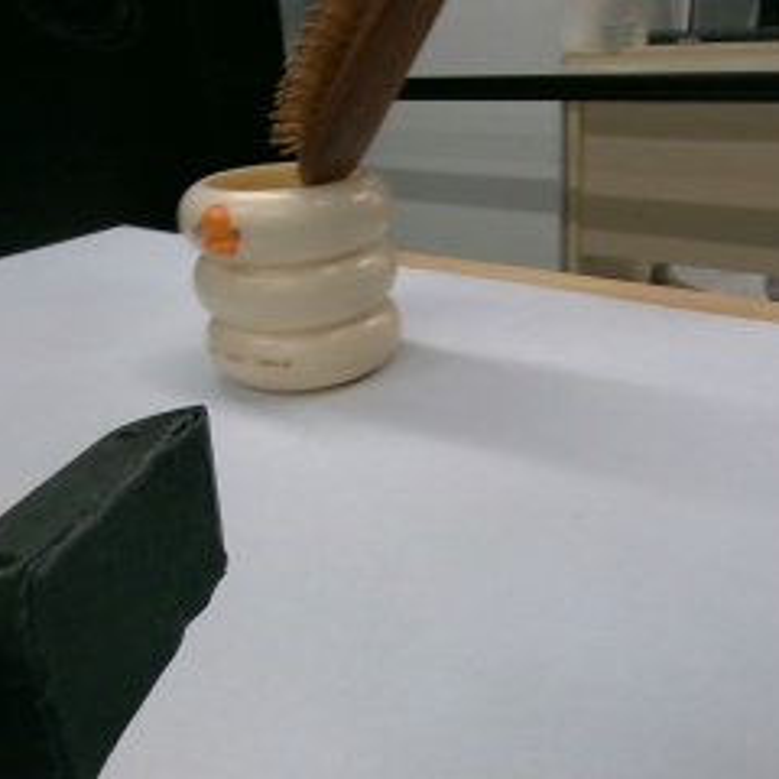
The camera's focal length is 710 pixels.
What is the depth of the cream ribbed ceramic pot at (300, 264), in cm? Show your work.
Physical span ≈ 9.5 cm
Opposite edges: (196, 282), (393, 271)
Span in pixels = √((393 - 196)² + (282 - 271)²) = 197 px
Depth = focal length · physical span / span in pixels = 710 · 9.5 / 197 = 34.2 cm
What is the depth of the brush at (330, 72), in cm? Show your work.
Physical span ≈ 4.5 cm
Opposite edges: (292, 54), (392, 102)
Span in pixels = √((392 - 292)² + (102 - 54)²) = 111 px
Depth = focal length · physical span / span in pixels = 710 · 4.5 / 111 = 28.8 cm
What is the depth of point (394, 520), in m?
0.257
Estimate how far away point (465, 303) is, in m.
0.462
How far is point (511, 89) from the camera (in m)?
1.170
